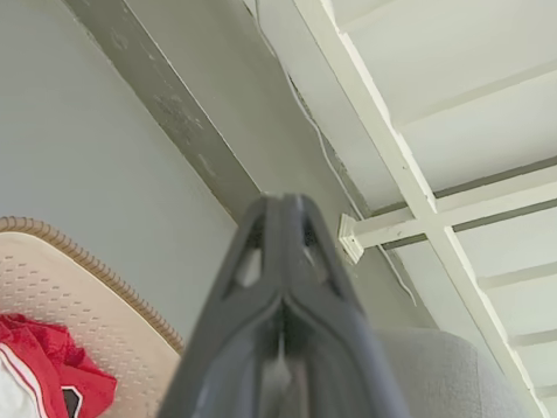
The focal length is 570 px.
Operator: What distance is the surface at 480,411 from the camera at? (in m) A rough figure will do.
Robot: Maybe 0.67 m.
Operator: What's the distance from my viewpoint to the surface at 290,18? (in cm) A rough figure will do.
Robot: The camera is 103 cm from the surface at 290,18.
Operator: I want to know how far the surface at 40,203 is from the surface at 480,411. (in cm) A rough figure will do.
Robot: I get 55 cm.
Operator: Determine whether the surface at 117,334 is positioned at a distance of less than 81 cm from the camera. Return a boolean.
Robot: true
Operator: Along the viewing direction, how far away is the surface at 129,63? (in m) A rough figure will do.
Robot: 0.76 m, roughly.
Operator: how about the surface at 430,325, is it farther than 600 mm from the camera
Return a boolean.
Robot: true
